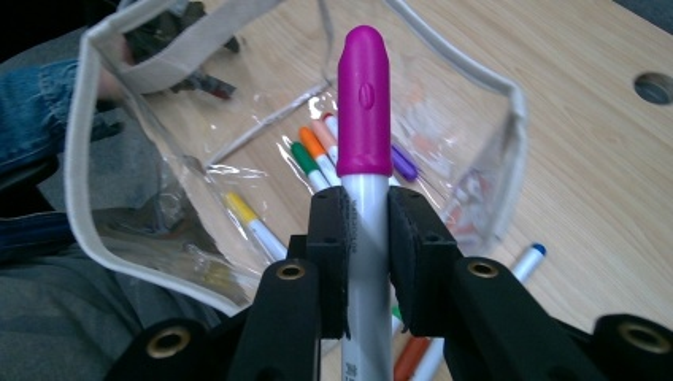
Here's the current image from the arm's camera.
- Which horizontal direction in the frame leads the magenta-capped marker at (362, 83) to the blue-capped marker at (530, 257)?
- right
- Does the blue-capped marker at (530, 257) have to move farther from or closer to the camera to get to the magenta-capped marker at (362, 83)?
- closer
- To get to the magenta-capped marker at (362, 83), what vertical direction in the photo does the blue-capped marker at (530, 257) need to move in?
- up
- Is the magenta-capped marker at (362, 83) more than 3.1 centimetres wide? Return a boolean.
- false
